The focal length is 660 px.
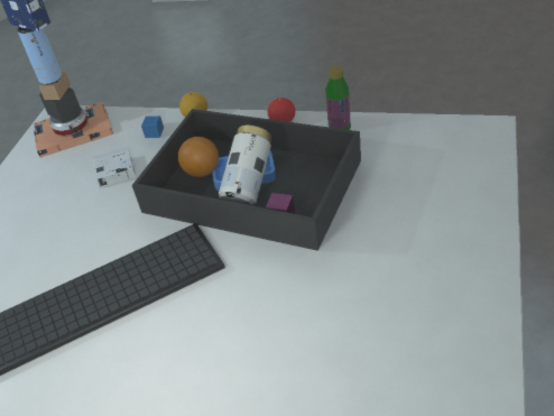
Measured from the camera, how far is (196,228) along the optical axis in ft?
4.12

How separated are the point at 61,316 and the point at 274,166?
50.8 centimetres

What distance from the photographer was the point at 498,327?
3.393 feet

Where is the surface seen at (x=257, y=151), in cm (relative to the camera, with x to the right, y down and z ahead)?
(-3.8, -10.7, 126.4)

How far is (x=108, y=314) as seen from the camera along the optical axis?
1.13 metres

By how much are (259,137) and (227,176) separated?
3.90 inches

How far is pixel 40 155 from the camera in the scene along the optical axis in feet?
4.95

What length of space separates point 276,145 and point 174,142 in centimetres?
21.7

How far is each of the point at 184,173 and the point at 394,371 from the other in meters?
0.63

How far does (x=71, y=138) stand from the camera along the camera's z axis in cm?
151.8

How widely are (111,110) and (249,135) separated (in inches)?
20.11

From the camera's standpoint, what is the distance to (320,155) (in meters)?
1.38

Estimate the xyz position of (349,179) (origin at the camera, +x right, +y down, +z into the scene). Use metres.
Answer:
(0.141, -0.055, 1.304)

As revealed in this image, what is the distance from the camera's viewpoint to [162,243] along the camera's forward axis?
1.23 m

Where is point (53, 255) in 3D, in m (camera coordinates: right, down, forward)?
(-0.439, 0.092, 1.270)

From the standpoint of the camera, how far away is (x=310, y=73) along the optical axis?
2736 millimetres

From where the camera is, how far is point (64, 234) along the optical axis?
1309 millimetres

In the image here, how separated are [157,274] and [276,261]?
215 millimetres
